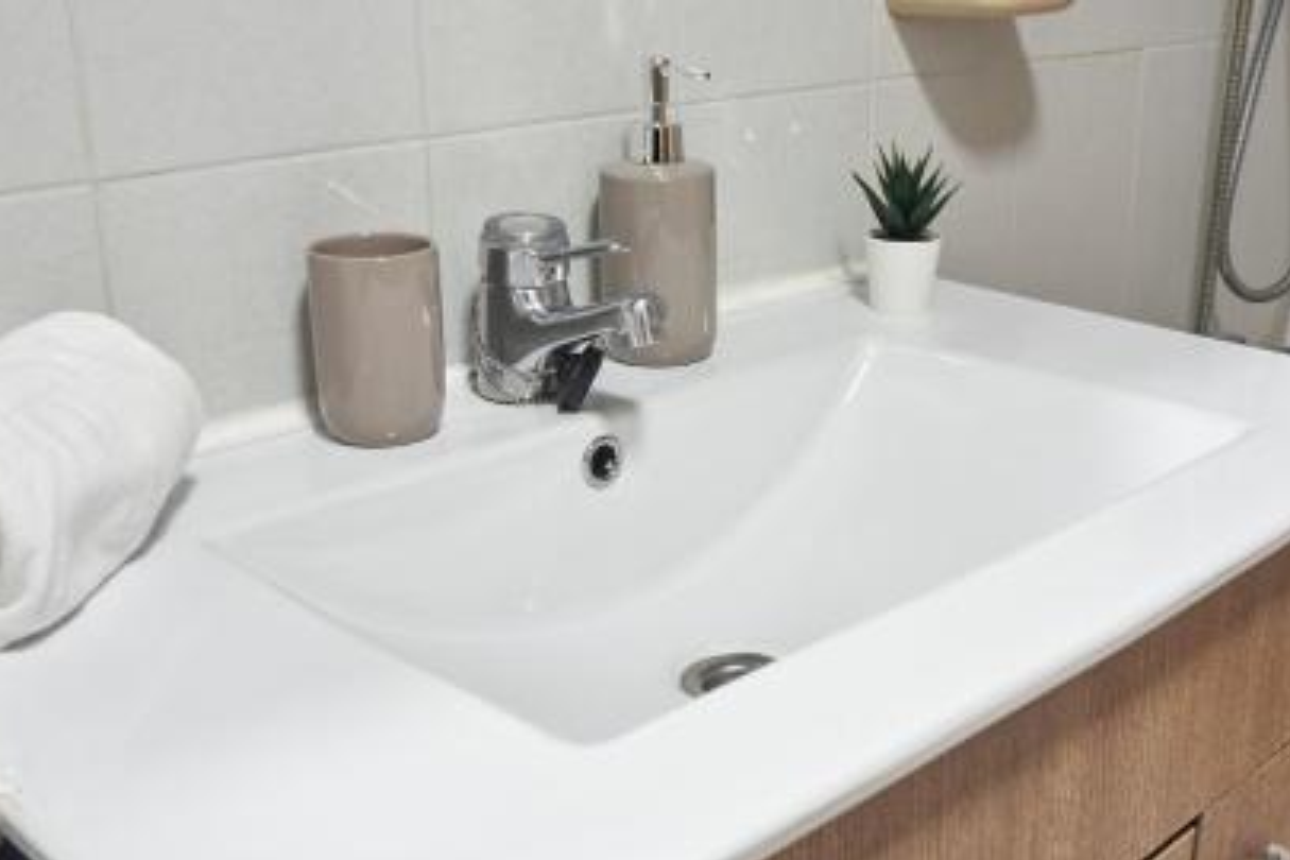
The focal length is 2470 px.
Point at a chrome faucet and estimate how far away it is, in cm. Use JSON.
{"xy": [546, 316], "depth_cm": 127.2}
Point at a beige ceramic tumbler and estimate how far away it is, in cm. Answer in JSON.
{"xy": [377, 339], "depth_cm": 121.5}
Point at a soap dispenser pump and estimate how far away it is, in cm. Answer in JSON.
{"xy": [664, 227], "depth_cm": 133.5}
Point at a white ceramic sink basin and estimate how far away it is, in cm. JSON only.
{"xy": [718, 527], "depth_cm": 133.8}
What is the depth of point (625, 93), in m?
1.37
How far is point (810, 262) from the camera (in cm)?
153.1
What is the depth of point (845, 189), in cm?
154.0
